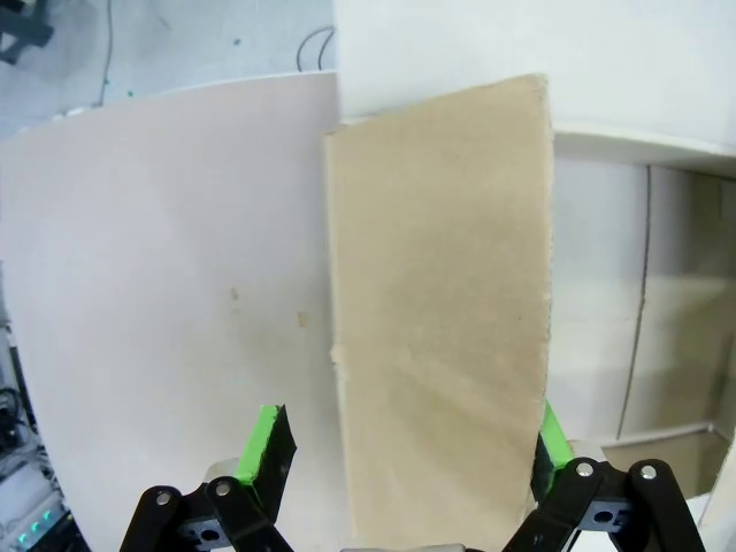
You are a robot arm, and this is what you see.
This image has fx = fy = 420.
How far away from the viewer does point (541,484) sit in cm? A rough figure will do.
Around 10 cm
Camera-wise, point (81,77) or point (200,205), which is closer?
Point (200,205)
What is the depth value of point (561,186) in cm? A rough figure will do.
Around 28 cm
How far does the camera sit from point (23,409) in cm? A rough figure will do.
Around 137 cm
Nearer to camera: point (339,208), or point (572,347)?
Point (339,208)
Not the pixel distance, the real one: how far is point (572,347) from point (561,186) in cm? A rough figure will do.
Around 13 cm
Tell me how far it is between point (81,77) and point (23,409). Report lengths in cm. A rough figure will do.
Around 145 cm
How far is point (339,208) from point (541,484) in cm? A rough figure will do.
Around 15 cm
